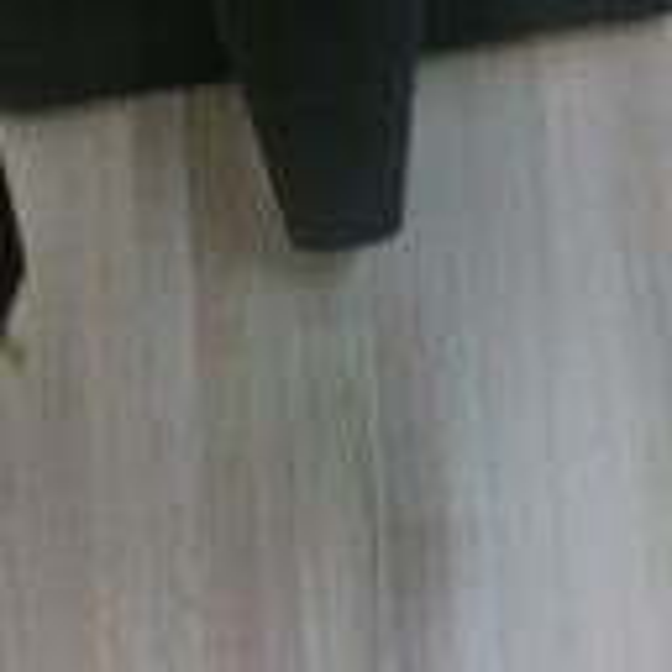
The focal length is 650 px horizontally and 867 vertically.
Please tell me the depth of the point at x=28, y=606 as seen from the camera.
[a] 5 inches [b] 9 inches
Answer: [b]
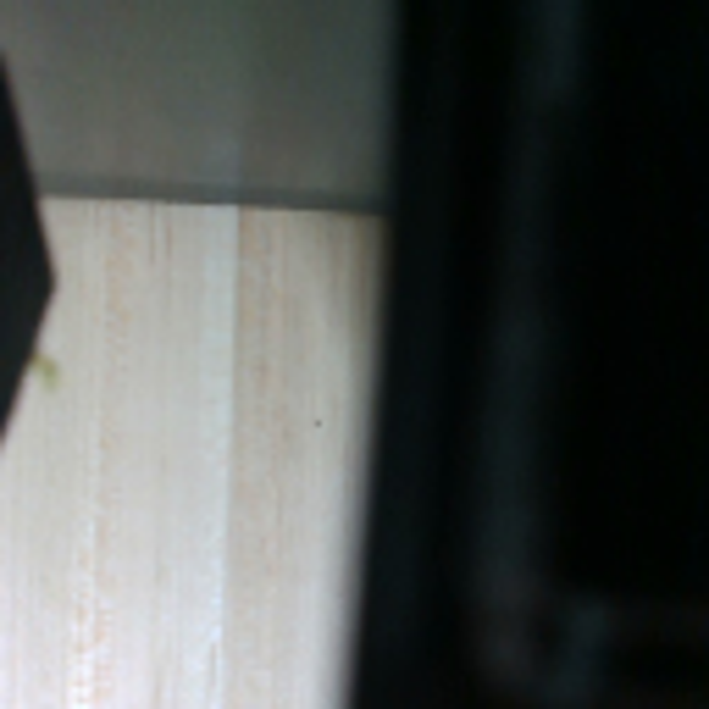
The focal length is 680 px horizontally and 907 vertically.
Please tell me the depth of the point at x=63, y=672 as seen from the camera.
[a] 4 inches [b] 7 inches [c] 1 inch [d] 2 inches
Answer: [b]
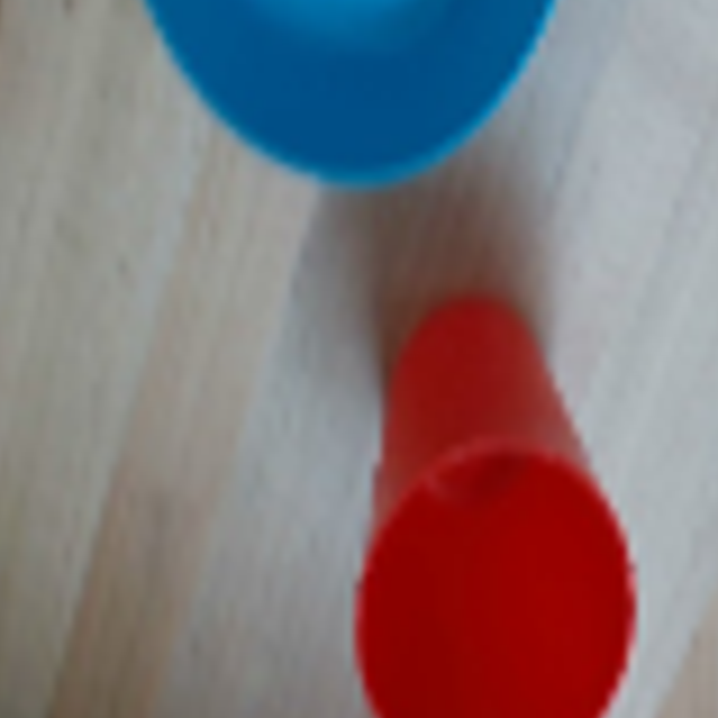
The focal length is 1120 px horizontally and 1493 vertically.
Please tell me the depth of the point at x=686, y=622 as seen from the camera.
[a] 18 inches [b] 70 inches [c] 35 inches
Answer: [a]
